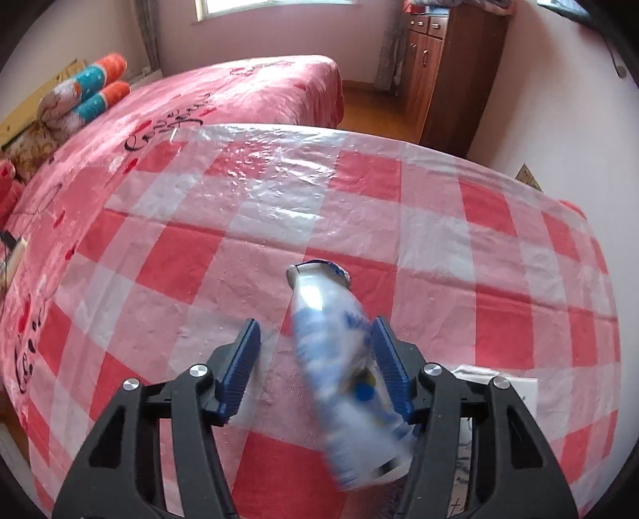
The z-distance from the camera to the point at (442, 364) is 11.3 centimetres.
Between the point at (227, 131) and the point at (302, 305), the lens is nearest to the point at (302, 305).
From the look of it, the point at (346, 327) is 10.7 centimetres from the camera.
From where the picture was taken, the point at (235, 208) is about 17.1 centimetres away.
The image puts the point at (409, 336) at a depth of 12.2 centimetres.
